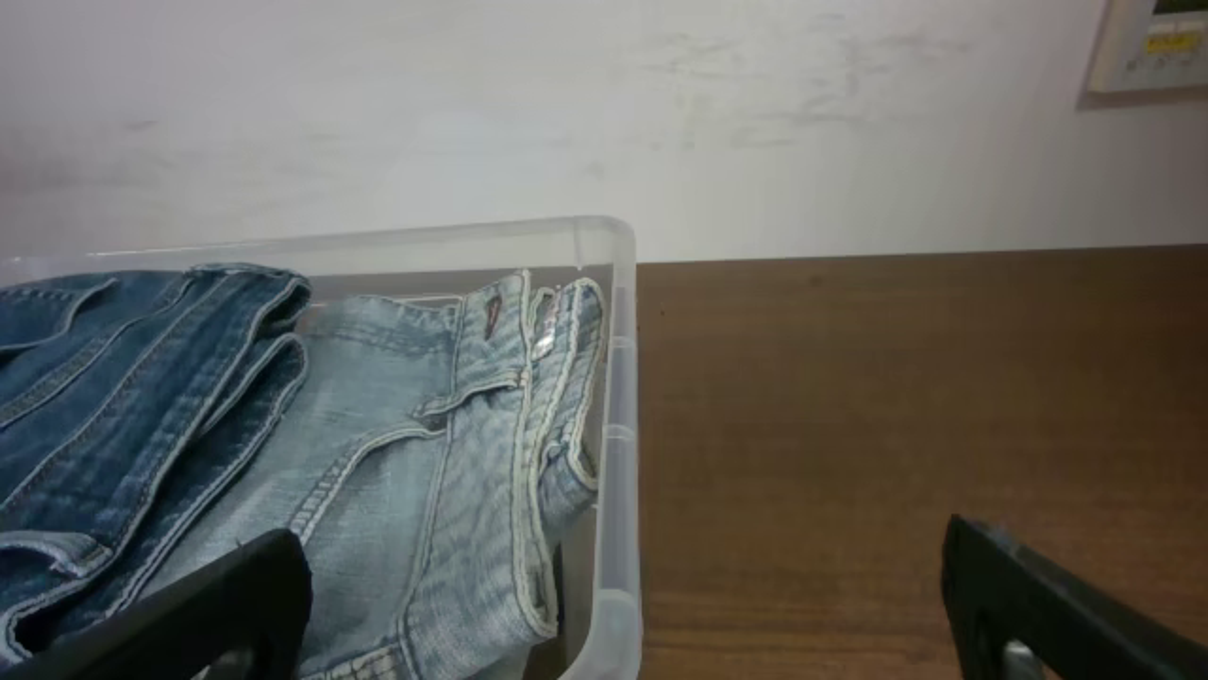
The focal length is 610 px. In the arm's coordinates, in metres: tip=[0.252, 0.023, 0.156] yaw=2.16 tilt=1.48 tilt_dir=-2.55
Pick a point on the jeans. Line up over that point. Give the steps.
Jeans: pixel (153, 357)
Spot straight below the gripper: below the image
Offset right in the image ≈ -0.199 m
Offset up in the image ≈ 0.159 m
Image right, in the arm's axes = (cos(yaw), sin(yaw)) = (cos(2.16), sin(2.16)) = (-0.556, 0.831)
Image up, in the arm's axes = (-sin(yaw), cos(yaw)) = (-0.831, -0.556)
Move = offset right × image right + offset up × image up = -0.199 × (-0.556, 0.831) + 0.159 × (-0.831, -0.556) = (-0.021, -0.254) m
Goal = tip + move = (0.252, 0.023) + (-0.021, -0.254) = (0.231, -0.231) m
Distance to move = √((-0.021)² + (-0.254)²) = 0.255 m
Already lined up (within 0.02 m)? 0.255 ≥ 0.02, so no
